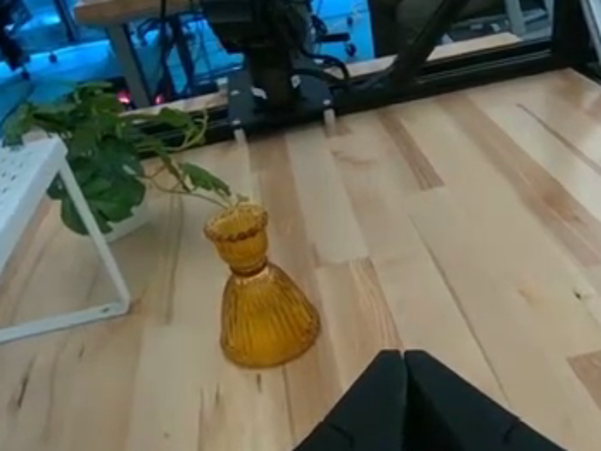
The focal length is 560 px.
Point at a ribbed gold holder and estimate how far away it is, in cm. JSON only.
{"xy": [268, 311], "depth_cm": 36.6}
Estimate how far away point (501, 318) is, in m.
0.375
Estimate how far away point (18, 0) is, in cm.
394.5
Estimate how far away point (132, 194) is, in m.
0.469
